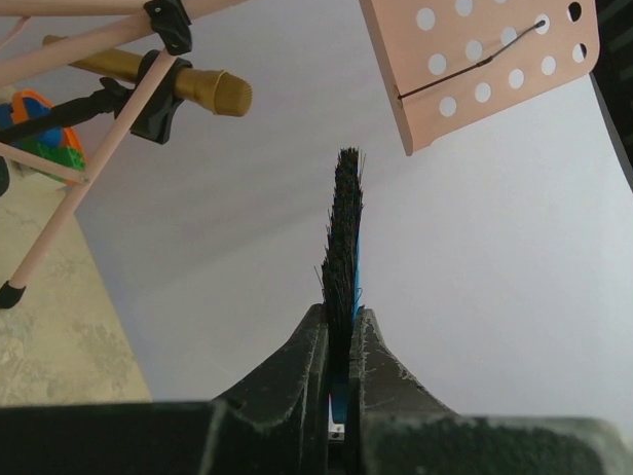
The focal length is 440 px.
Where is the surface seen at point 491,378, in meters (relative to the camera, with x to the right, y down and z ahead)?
(0.297, 0.240, 0.715)

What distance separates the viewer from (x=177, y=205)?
2.395 feet

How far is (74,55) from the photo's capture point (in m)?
0.42

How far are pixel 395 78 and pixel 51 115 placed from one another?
1.219ft

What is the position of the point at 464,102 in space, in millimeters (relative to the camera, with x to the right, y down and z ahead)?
(153, -139, 440)

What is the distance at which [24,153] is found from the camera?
427 mm

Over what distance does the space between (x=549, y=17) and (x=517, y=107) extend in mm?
338

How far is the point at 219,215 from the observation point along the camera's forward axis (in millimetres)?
729

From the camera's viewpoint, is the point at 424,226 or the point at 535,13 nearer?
the point at 535,13

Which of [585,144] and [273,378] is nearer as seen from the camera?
[273,378]

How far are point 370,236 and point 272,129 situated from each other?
23.8 cm

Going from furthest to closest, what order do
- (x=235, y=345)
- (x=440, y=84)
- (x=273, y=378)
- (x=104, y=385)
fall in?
(x=235, y=345)
(x=104, y=385)
(x=440, y=84)
(x=273, y=378)

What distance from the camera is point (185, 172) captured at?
2.407 feet

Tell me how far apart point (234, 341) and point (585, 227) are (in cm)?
63.7

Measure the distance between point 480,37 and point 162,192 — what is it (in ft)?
1.72

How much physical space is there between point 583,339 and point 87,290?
31.20 inches

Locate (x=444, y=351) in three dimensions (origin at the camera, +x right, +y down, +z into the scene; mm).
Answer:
(215, 190, 717)

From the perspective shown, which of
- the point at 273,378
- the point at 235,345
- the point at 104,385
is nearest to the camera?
the point at 273,378

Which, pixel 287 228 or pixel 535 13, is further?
pixel 287 228

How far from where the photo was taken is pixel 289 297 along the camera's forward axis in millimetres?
721

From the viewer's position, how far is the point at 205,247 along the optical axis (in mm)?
726

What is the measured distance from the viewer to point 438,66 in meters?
0.42

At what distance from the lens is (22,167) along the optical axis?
614 millimetres
